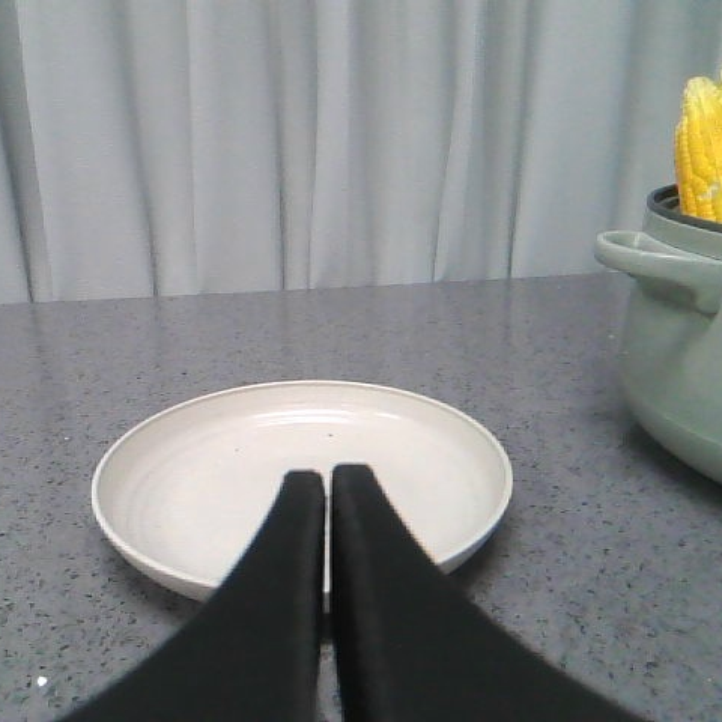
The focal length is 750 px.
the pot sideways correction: Right by 18 cm.
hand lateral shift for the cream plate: Left by 7 cm.
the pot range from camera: 34 cm.
